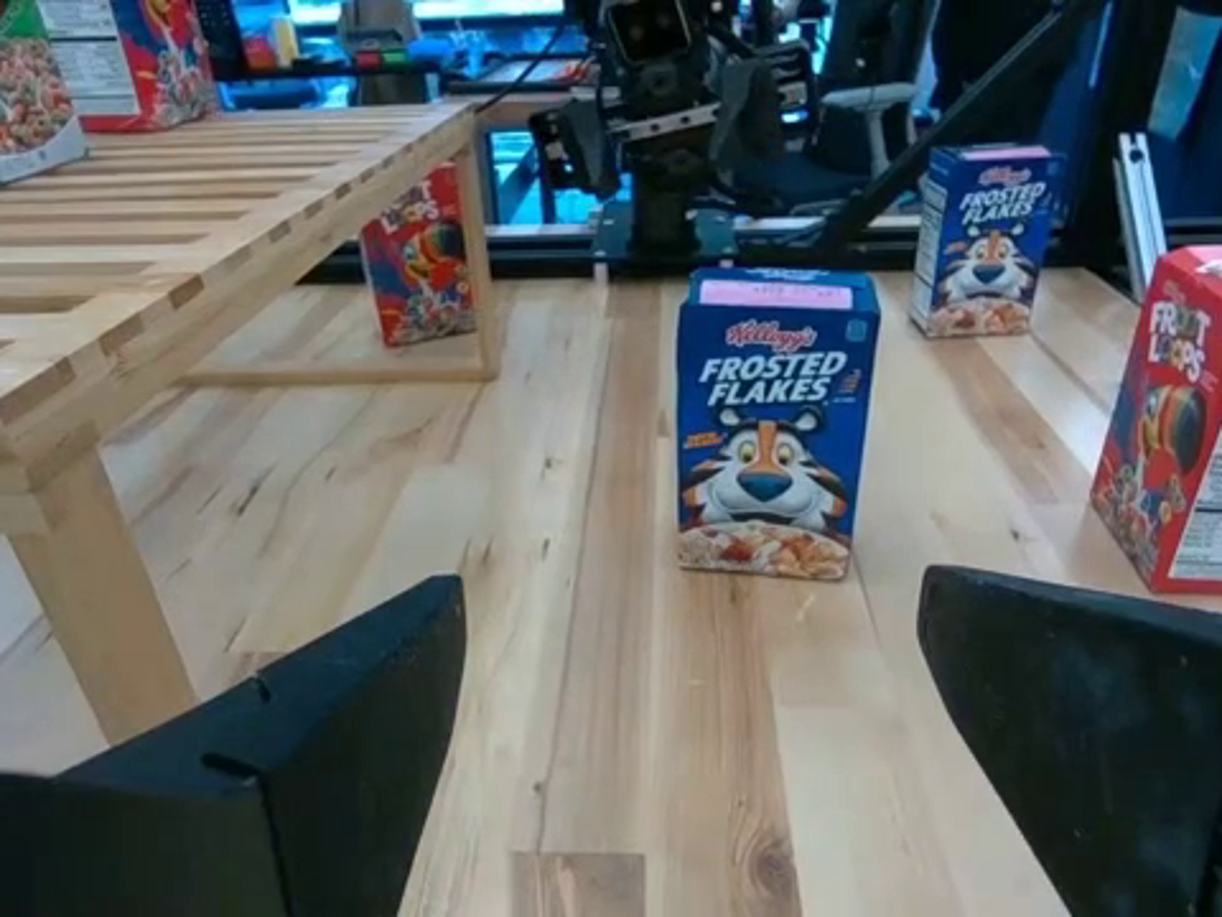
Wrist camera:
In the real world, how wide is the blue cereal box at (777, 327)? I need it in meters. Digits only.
0.074
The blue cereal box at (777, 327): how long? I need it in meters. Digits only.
0.132
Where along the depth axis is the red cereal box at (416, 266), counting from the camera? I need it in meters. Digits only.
0.602
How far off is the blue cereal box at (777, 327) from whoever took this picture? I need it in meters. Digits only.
0.314
